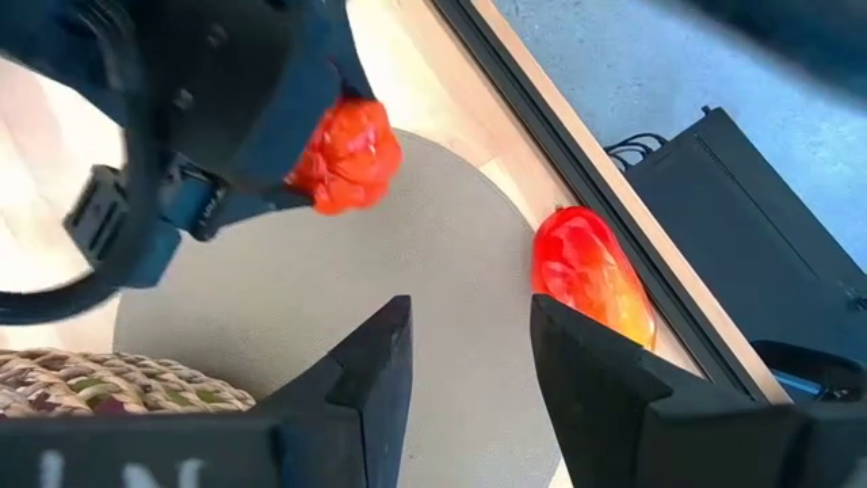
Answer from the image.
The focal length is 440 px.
[request] Need the left-right offset of the red-orange pepper seen at (x=588, y=277) wrt the fingertips.
[reply] 8.5 cm right.
[request] With 9.5 cm more along my pointing direction, would I still be short of the red-orange pepper seen at (x=588, y=277)?
[reply] Yes.
